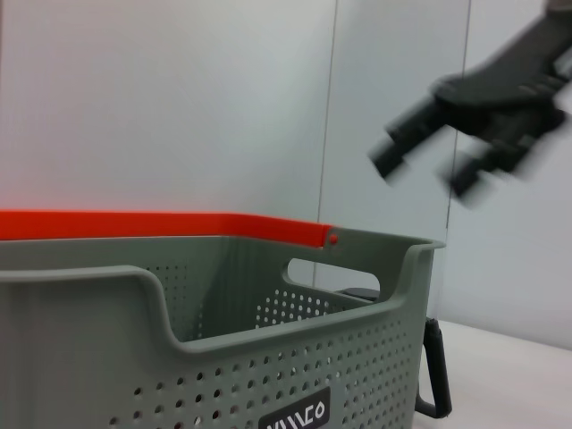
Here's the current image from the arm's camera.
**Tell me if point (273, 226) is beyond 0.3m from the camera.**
Yes.

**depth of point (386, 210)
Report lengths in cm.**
83.1cm.

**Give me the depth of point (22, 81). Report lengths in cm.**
42.5cm.

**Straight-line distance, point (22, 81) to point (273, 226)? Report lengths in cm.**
25.7cm.

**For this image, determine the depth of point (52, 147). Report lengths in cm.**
44.7cm.

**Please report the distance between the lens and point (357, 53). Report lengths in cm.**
73.6cm.

